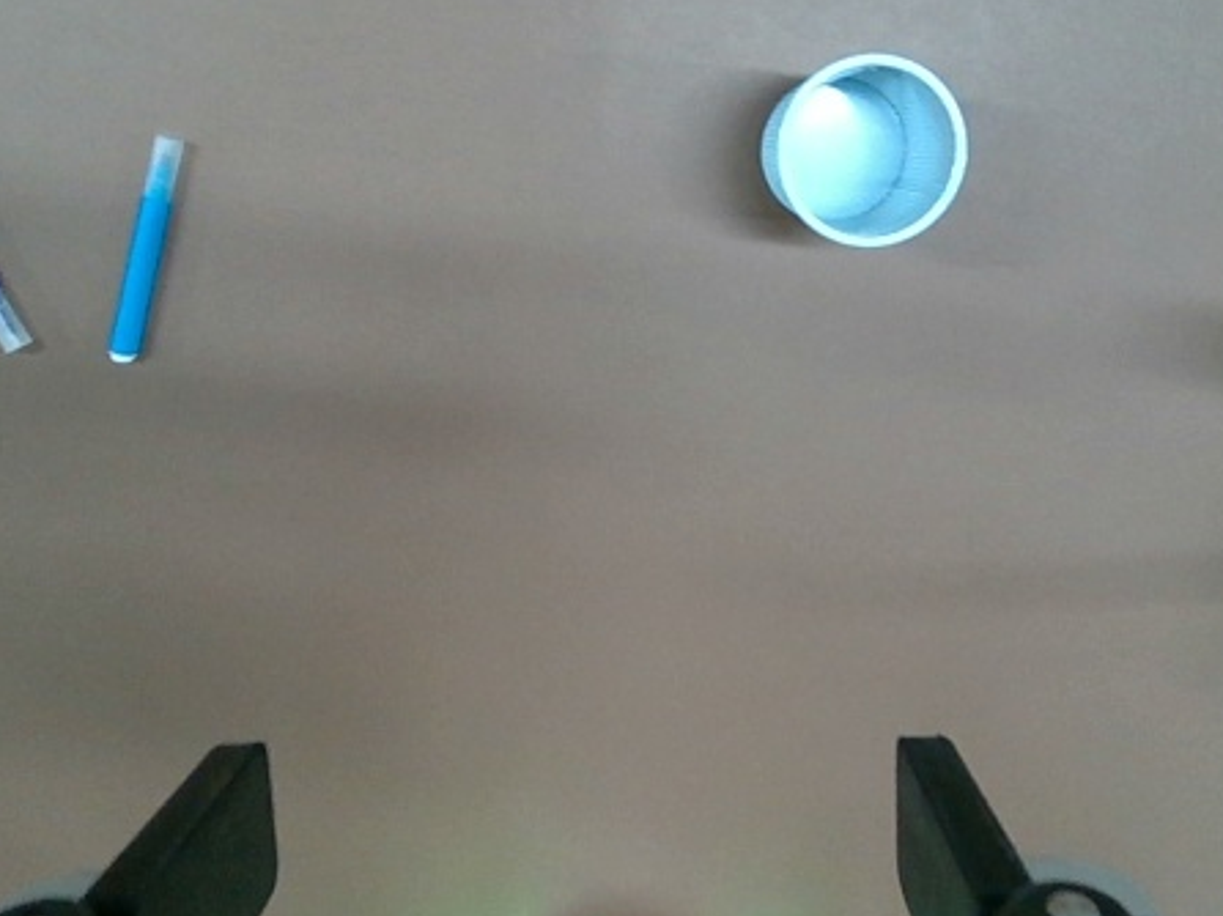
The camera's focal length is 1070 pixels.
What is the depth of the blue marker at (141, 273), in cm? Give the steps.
True size ≈ 13.0 cm
Edges: (123, 359), (170, 137)
Apparent size = √((170 - 123)² + (359 - 137)²) = 227 px
Depth = focal length · true size / apparent size = 1070 · 13.0 / 227 = 61.3 cm
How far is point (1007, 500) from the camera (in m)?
0.644
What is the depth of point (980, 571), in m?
0.655
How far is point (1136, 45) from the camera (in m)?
0.581
